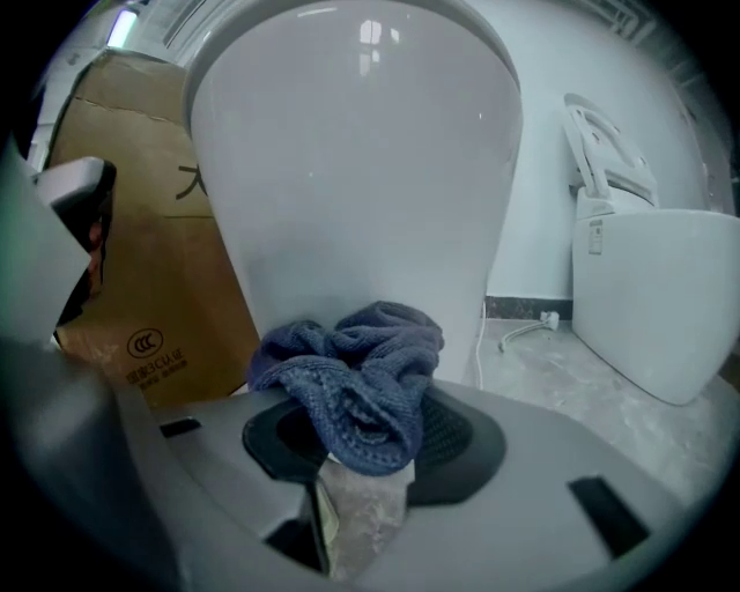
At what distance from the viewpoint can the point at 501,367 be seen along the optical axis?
34.6cm

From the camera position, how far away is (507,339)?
438 millimetres

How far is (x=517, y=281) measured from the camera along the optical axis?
0.554m

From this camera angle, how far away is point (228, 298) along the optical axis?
28.4 centimetres

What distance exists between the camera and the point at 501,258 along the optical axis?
0.556m

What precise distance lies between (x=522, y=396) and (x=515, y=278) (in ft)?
1.537

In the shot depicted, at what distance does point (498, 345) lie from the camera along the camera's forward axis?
1.405 feet

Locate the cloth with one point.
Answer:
(361, 368)

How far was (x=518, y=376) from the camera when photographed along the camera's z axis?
0.303 m

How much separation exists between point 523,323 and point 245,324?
902mm

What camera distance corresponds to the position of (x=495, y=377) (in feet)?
1.043

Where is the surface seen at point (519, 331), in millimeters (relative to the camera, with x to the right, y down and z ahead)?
(485, 134, 469)

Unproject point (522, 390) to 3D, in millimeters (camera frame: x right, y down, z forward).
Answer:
(306, 205, 263)
